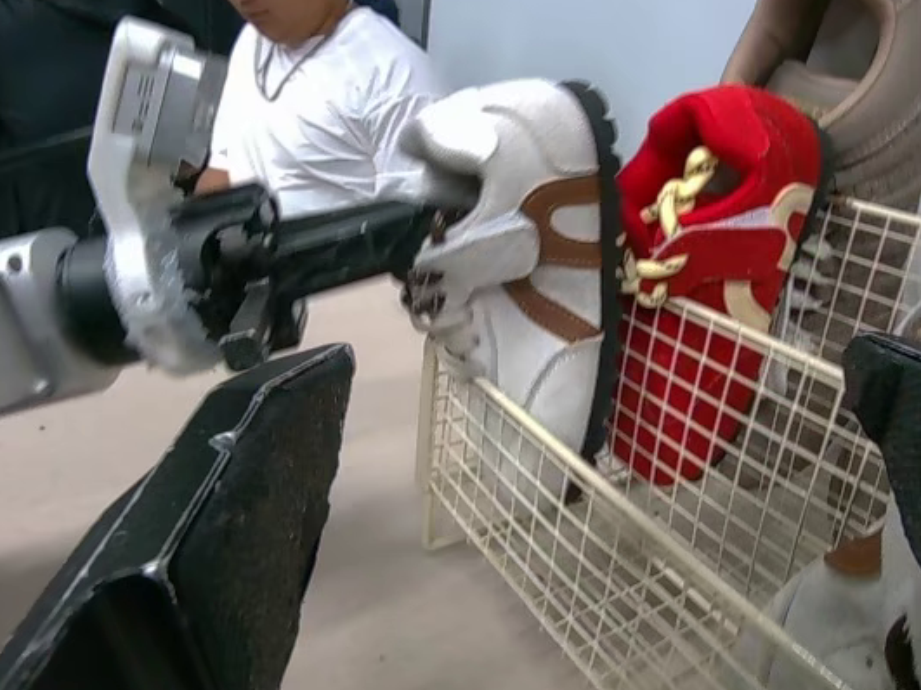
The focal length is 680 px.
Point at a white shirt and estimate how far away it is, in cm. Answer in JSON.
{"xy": [316, 146], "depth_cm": 101.0}
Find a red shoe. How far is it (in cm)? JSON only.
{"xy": [717, 250], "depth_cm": 23.2}
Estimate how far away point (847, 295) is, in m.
0.272
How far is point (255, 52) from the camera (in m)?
1.105
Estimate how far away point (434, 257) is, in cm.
22.5
